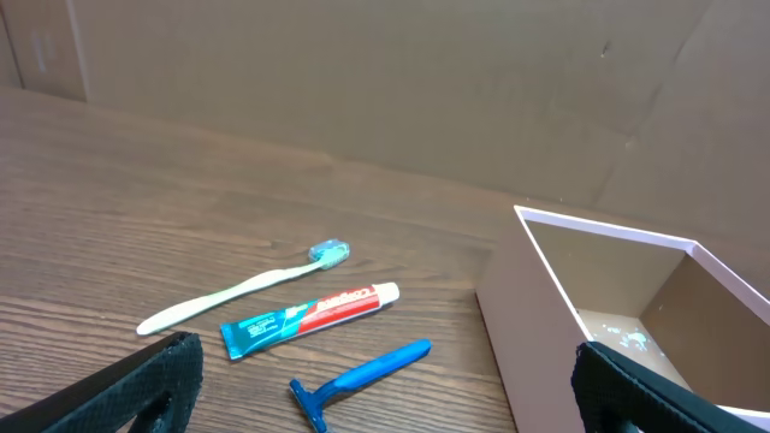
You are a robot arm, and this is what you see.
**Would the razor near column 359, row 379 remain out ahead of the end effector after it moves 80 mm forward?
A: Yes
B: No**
A

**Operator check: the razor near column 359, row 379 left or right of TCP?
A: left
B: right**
A

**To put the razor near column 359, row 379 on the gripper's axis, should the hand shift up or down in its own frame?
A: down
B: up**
A

